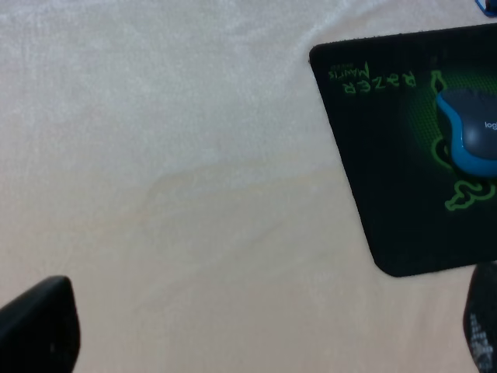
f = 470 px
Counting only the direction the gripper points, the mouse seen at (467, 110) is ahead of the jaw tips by 29 cm.
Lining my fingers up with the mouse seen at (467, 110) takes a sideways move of 18 cm right.
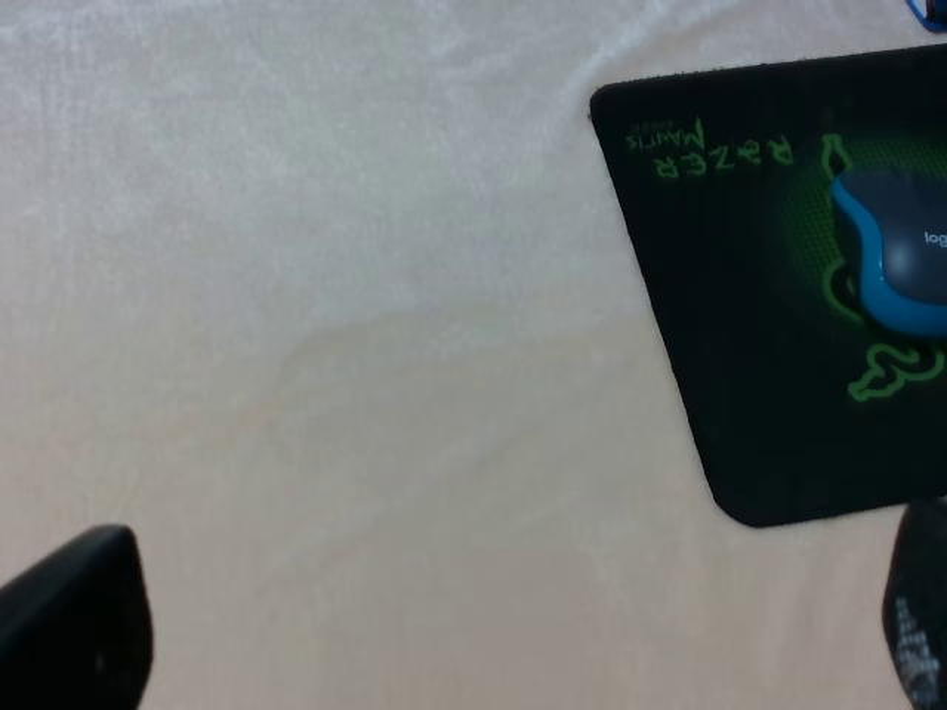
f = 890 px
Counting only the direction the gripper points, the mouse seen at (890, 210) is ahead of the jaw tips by 29 cm.
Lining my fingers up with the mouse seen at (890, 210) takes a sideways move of 18 cm right.
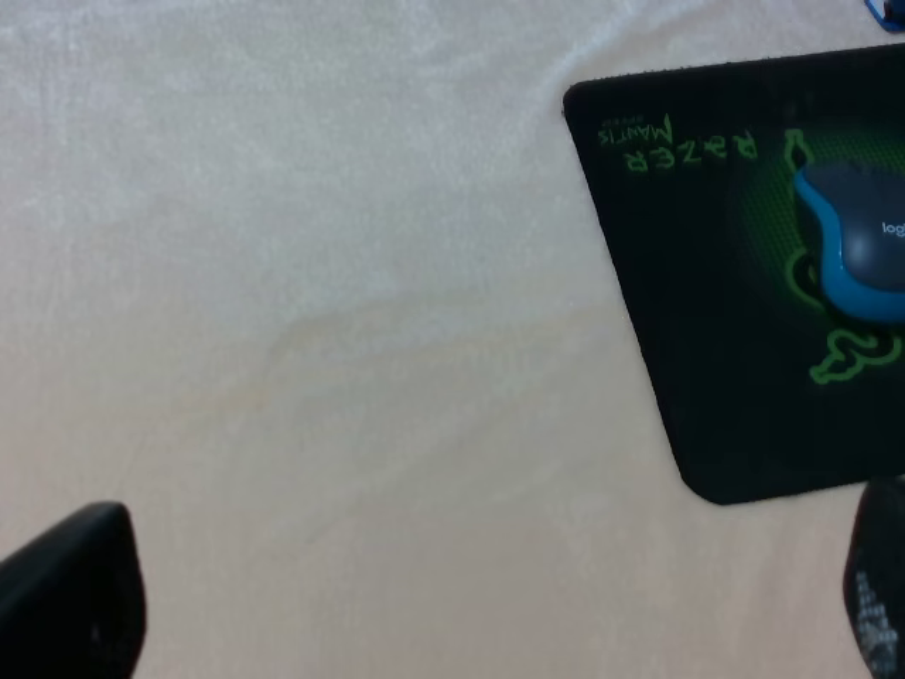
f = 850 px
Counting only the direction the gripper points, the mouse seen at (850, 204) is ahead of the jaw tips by 29 cm.
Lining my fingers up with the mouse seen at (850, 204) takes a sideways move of 18 cm right.
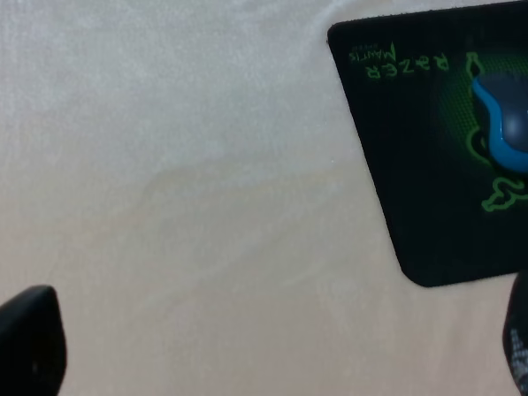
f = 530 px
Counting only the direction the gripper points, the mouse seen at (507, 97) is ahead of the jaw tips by 29 cm.
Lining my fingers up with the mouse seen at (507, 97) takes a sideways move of 18 cm right.
